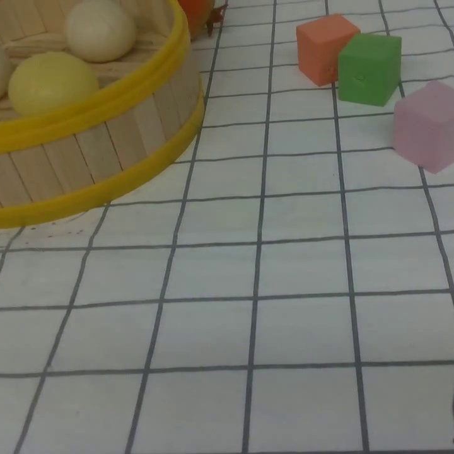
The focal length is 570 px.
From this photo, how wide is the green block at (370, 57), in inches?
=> 1.7
